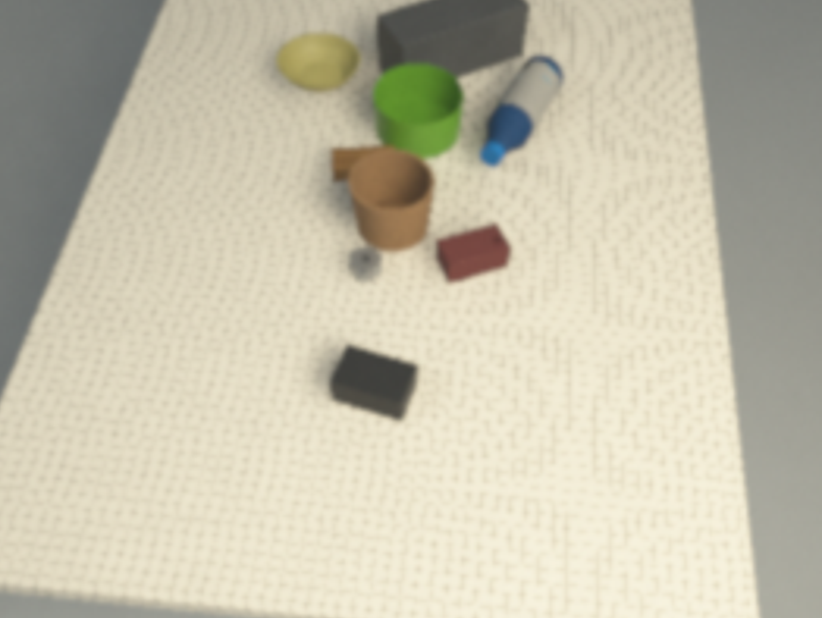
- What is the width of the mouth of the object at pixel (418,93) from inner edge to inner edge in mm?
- 116 mm
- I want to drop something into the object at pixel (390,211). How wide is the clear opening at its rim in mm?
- 93 mm
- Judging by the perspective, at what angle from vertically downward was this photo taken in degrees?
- 37°
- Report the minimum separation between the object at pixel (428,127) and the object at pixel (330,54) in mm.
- 55 mm
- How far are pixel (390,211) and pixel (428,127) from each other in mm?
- 173 mm
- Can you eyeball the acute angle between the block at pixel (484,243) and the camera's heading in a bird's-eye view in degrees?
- 68°
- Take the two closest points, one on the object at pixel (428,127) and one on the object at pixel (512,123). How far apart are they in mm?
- 33 mm
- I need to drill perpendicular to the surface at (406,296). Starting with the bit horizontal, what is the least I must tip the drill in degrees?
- 90°
